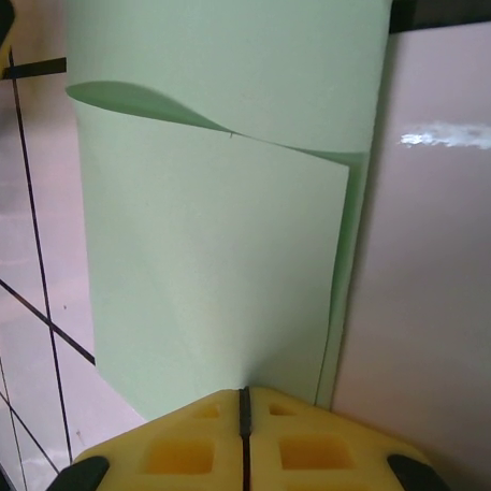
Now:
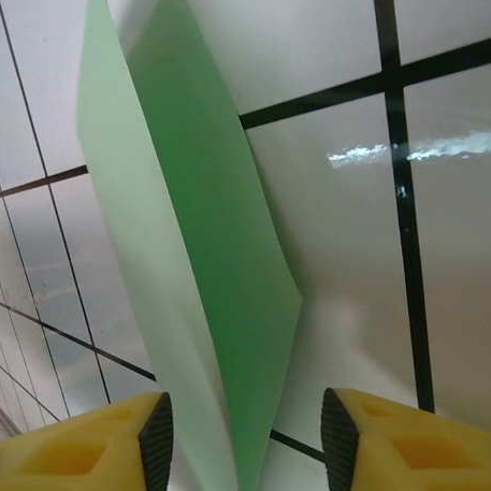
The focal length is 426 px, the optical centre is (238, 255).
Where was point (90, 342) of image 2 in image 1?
[45, 311]
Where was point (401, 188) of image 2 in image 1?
out of view
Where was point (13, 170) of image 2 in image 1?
out of view
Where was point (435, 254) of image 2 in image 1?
out of view
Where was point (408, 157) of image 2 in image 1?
out of view
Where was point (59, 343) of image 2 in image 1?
[1, 295]
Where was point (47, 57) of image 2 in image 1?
out of view
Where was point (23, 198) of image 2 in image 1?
out of view
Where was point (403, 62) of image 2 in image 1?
out of view
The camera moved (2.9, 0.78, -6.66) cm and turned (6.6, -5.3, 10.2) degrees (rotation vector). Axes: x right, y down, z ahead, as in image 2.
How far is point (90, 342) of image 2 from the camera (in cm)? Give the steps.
Match in image 1: (45, 311)
Lens distortion: small
Without the rotation = (45, 311) rotated by (-6.6, 5.3, -10.2) degrees = (103, 389)
Parallax in y = 389 - 342 = 47 px
Pixels from centre = 389 - 255 = 134 px
Depth = (focal length · move down - pixels from centre · move ahead) / parallax = (426 · 0.78 - 134 · (-6.66)) / 47 = (332.28 - (-892.44)) / 47 = 1224.72 / 47 = 26.1 cm
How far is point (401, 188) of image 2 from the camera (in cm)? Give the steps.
Match in image 1: out of view, so can't triangulate
Estimated depth ≈ 8.7 cm
